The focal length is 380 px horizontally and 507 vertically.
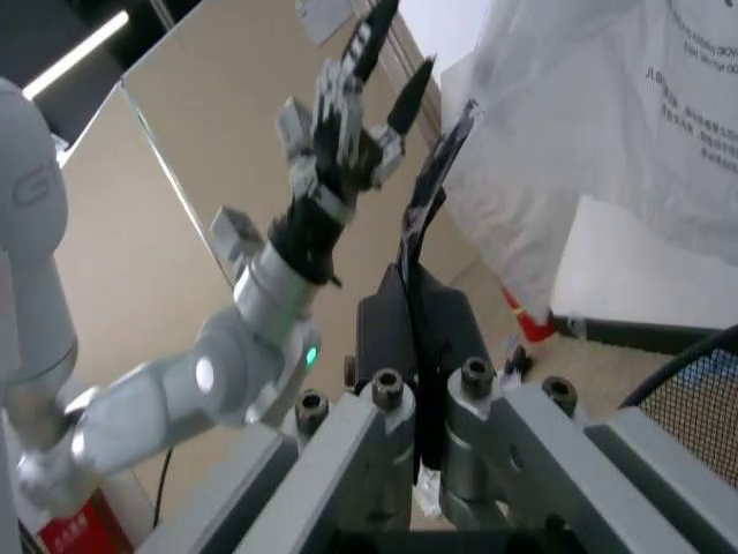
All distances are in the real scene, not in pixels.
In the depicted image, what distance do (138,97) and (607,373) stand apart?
2.469 metres

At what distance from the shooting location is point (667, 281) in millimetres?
629

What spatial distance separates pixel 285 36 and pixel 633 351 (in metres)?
2.155

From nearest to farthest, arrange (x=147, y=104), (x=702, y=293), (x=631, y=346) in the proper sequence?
1. (x=702, y=293)
2. (x=631, y=346)
3. (x=147, y=104)

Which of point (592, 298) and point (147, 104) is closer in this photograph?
point (592, 298)

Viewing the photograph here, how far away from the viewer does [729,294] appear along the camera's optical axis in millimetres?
544

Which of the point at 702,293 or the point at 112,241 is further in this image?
the point at 112,241

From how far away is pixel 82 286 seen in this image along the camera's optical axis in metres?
2.210

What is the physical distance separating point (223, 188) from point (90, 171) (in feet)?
2.515

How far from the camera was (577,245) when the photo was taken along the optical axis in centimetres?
79.0

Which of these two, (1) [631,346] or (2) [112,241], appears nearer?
(1) [631,346]

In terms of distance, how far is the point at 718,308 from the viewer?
568mm

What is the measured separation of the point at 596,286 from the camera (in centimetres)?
79.6

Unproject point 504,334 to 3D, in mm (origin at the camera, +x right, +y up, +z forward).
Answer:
(482, -145, 1280)

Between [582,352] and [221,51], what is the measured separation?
2.205 meters

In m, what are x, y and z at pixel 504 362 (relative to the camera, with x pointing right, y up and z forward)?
(0.428, -0.195, 1.137)

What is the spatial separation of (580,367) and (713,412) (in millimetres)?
311

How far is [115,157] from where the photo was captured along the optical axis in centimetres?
218.9

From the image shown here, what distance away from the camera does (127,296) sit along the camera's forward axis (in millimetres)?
2241

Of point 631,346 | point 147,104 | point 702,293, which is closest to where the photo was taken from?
point 702,293

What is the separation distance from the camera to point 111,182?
2.195 m

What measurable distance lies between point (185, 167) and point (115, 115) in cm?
45.2

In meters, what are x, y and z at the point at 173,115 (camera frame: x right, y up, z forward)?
(-1.117, 0.709, 2.187)
